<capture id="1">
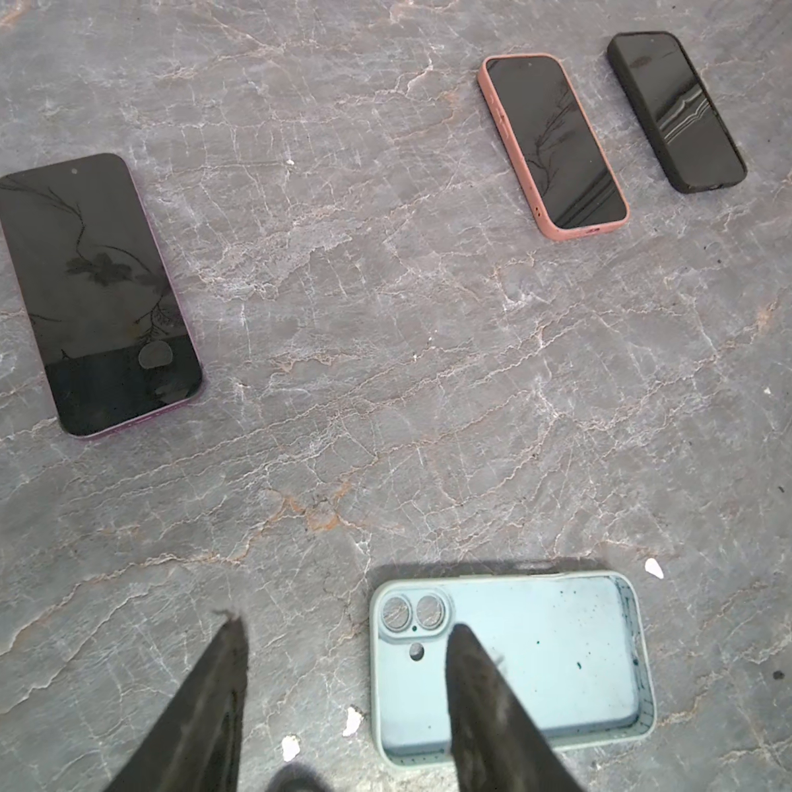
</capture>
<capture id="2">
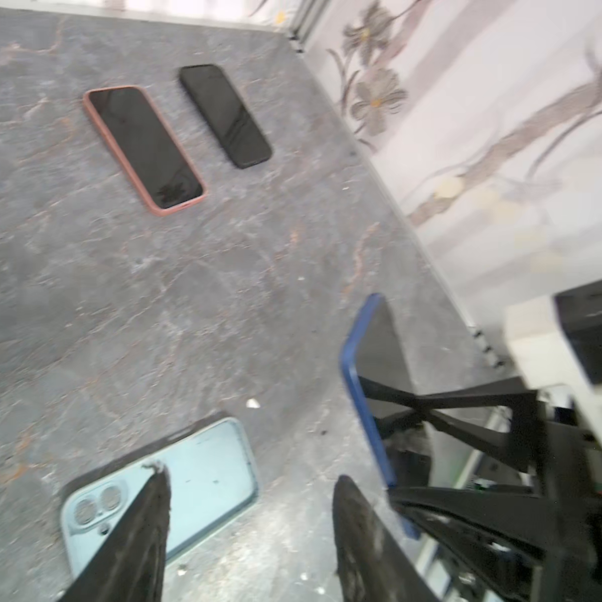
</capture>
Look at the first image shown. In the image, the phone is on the left.
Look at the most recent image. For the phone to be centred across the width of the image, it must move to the right.
